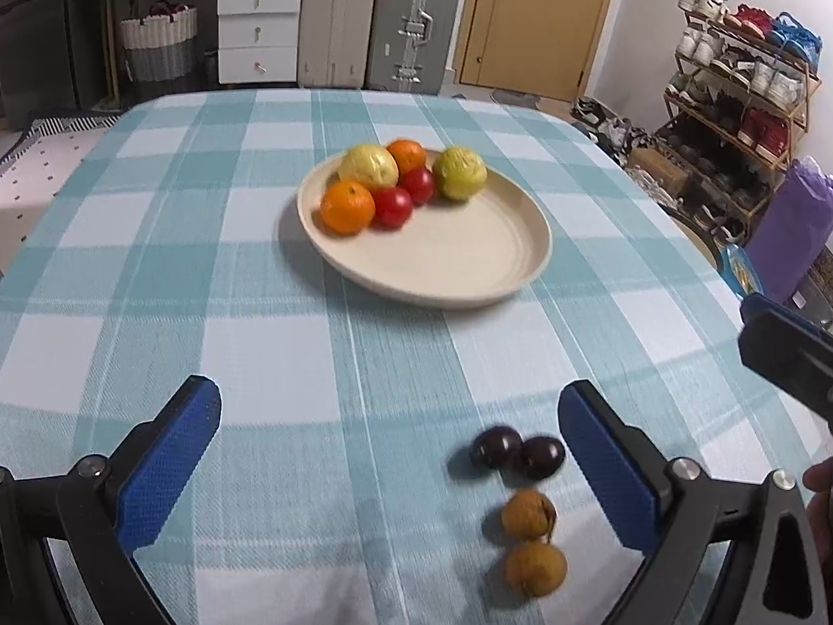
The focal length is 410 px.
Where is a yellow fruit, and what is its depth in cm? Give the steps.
Location: (368, 165)
Opposite edges: (344, 157), (398, 176)
Size in the image = √((398 - 344)² + (176 - 157)²) = 57 px
True size ≈ 5.2 cm
Depth = focal length × true size / size in the image = 410 × 5.2 / 57 = 37.4 cm
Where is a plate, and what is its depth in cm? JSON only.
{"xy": [475, 252], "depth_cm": 35.4}
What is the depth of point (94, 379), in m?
0.208
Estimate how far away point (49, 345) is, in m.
0.215
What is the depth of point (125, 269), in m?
0.285
